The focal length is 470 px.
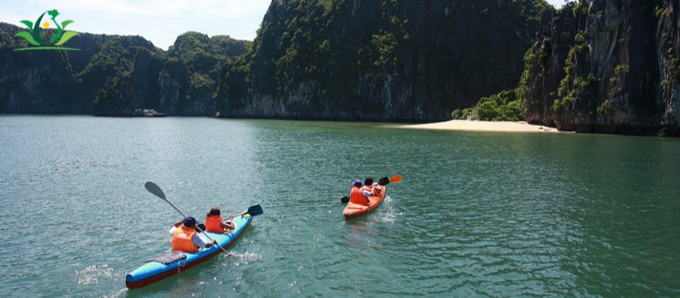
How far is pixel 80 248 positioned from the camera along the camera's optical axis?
16.4 m

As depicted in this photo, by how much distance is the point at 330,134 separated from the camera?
7762 cm

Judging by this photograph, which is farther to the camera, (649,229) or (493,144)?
(493,144)

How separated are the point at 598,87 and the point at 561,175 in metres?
46.8

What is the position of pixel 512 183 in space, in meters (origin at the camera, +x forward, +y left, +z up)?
(28.66, -10.49, -2.09)

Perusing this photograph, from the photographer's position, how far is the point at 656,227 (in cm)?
1878

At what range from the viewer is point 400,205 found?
76.0 ft

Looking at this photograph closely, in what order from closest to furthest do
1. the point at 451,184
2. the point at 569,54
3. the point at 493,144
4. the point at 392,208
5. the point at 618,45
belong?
1. the point at 392,208
2. the point at 451,184
3. the point at 493,144
4. the point at 618,45
5. the point at 569,54

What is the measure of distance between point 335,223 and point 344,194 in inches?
245

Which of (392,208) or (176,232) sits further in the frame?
(392,208)

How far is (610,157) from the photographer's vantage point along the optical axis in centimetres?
4078

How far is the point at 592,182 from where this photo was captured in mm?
28672

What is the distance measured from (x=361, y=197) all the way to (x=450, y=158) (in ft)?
70.0

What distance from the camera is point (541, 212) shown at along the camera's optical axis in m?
21.3

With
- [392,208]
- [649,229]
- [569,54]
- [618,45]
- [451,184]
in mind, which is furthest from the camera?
[569,54]

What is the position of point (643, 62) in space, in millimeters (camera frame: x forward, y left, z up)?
(64000, -41028, 11681)

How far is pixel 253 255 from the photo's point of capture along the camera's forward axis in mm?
15938

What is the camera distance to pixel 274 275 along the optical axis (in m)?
14.0

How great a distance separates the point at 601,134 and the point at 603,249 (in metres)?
59.6

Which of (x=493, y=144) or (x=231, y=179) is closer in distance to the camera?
(x=231, y=179)

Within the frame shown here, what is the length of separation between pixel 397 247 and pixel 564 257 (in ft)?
17.7

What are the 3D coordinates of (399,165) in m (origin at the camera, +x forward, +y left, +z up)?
(37.25, -4.66, -1.31)

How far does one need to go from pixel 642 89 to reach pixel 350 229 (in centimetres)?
6122
